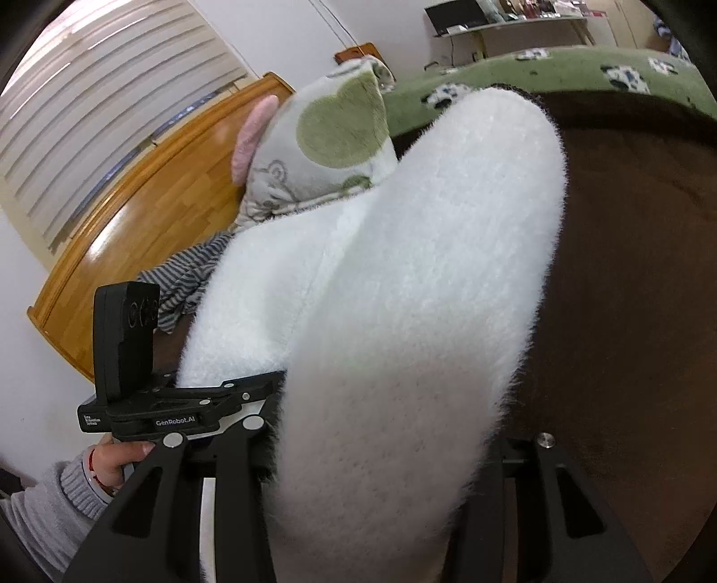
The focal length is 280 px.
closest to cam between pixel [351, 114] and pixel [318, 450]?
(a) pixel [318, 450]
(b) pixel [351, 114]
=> a
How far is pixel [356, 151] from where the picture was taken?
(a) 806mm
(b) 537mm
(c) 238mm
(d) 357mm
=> b
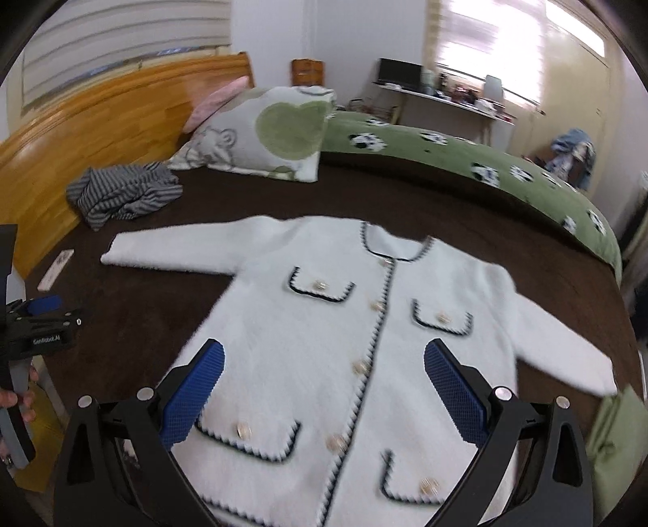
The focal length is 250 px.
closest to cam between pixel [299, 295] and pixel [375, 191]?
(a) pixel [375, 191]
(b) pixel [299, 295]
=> b
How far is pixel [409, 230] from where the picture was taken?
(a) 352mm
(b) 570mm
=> b
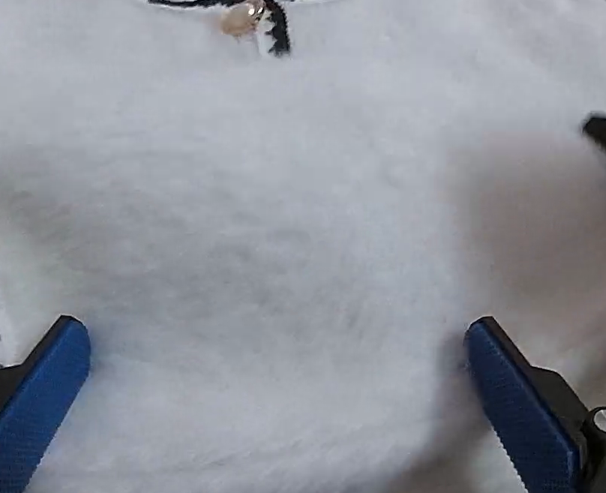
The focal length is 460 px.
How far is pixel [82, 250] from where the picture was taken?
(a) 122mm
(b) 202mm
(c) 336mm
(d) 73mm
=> a
